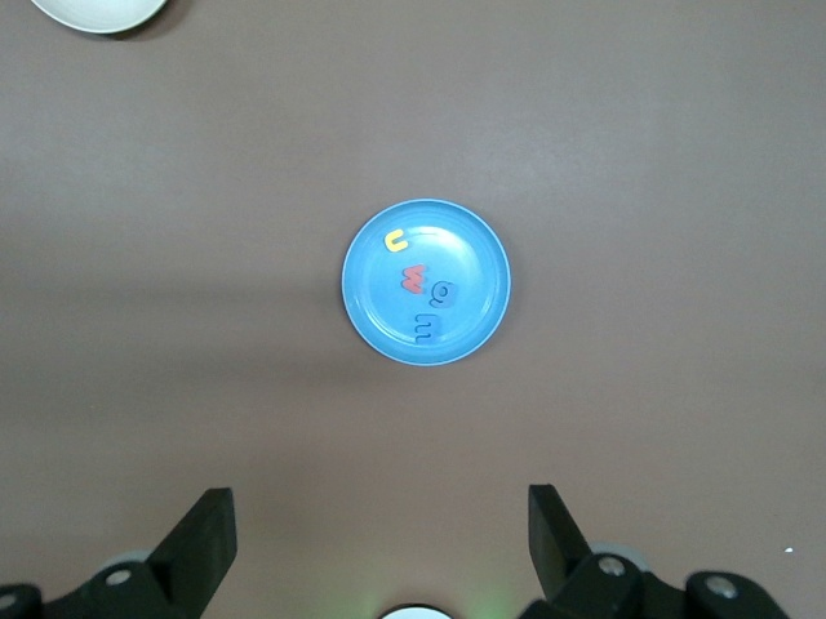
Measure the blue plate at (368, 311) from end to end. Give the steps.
True span ≈ 19.8 cm
Edge pixels: (341, 282), (510, 282)
Apparent span = 510 - 341 = 169 px
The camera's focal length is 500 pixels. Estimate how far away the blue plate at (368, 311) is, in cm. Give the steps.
Distance = focal length · true span / apparent span = 500 · 19.8 / 169 = 58.6 cm
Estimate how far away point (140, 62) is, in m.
0.571
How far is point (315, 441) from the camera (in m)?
0.652
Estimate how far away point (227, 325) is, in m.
0.626
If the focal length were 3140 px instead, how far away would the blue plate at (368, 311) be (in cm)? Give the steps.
Distance = focal length · true span / apparent span = 3140 · 19.8 / 169 = 367.9 cm
